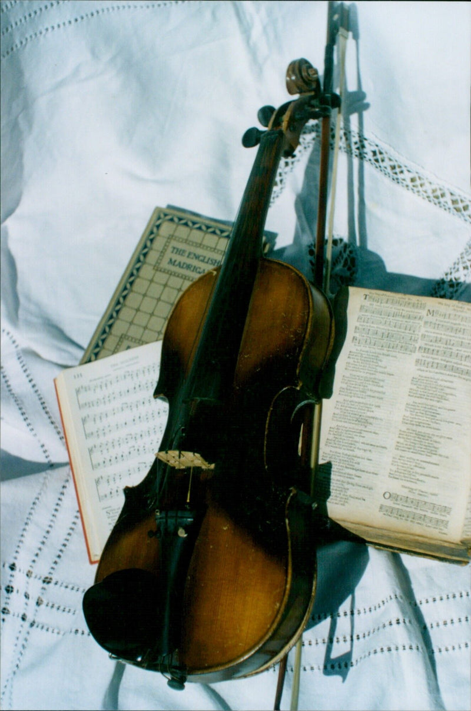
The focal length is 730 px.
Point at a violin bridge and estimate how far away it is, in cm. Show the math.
Pixel: (183, 459)
Edge pixels: (155, 455), (214, 464)
Apparent size = sqrt((214 - 155)^2 + (464 - 455)^2) = 60 px
Real size: about 5.0 cm
Distance = focal length * real size / apparent size = 730 * 5.0 / 60 = 60.8 cm
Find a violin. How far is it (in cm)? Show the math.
Pixel: (228, 455)
Edge pixels: (181, 686), (301, 59)
Apparent size = sqrt((301 - 181)^2 + (686 - 59)^2) = 638 px
Real size: about 55.4 cm
Distance = focal length * real size / apparent size = 730 * 55.4 / 638 = 63.4 cm
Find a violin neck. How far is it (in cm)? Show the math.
Pixel: (235, 280)
Edge pixels: (204, 397), (276, 130)
Apparent size = sqrt((276 - 204)^2 + (397 - 130)^2) = 277 px
Real size: about 25.9 cm
Distance = focal length * real size / apparent size = 730 * 25.9 / 277 = 68.3 cm
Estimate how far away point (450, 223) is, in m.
0.796
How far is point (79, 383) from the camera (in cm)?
82.2
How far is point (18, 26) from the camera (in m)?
0.867
